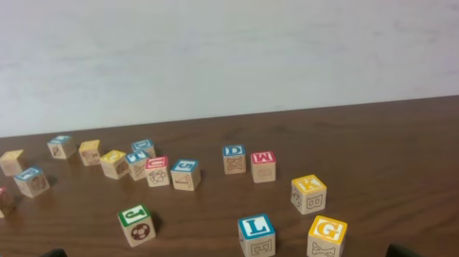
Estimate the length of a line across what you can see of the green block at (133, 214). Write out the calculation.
Real span: about 3.0 cm
Opposite edges: (120, 221), (146, 209)
Span in the image = sqrt((146 - 120)^2 + (221 - 209)^2) = 29 px
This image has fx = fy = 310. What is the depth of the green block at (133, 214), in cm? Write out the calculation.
Depth = focal length * real span / span in the image = 310 * 3.0 / 29 = 32.1 cm
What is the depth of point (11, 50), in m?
0.56
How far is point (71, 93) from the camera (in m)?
0.60
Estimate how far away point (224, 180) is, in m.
0.43
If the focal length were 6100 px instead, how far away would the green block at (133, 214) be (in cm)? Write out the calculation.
Depth = focal length * real span / span in the image = 6100 * 3.0 / 29 = 631.0 cm
